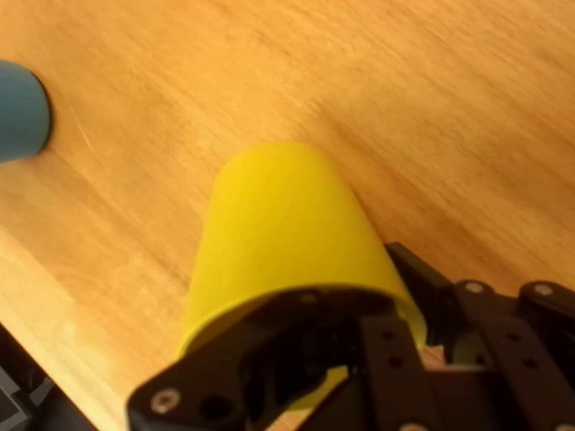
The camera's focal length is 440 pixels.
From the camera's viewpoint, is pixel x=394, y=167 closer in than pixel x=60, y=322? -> Yes
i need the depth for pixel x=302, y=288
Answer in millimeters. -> 117 millimeters
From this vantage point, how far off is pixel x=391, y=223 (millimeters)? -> 194 millimeters
